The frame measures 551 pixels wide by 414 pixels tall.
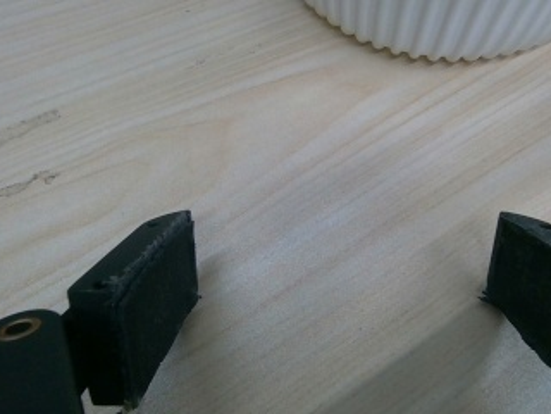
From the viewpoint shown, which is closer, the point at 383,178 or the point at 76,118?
the point at 383,178

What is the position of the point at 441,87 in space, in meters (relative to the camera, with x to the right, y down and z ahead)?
(0.065, -0.047, 0.140)

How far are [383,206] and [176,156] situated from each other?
7.4cm

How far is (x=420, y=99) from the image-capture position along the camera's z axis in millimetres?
138

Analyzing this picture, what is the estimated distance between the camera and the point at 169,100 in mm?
149

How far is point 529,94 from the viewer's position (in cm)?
13.5

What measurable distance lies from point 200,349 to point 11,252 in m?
0.07

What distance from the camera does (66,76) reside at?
0.16 m

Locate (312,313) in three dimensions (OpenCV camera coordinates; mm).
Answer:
(11, 30, 106)

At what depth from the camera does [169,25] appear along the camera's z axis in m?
0.17

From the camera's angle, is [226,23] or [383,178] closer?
[383,178]

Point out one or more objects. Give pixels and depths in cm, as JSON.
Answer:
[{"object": "white basket", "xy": [451, 26], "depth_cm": 12.7}]

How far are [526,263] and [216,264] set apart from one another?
0.08 meters

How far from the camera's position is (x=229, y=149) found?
136mm

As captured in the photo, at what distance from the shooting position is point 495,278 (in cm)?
9.5

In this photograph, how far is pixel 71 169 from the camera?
13.8cm

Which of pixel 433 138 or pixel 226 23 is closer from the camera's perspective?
pixel 433 138

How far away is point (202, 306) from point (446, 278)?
0.239 ft
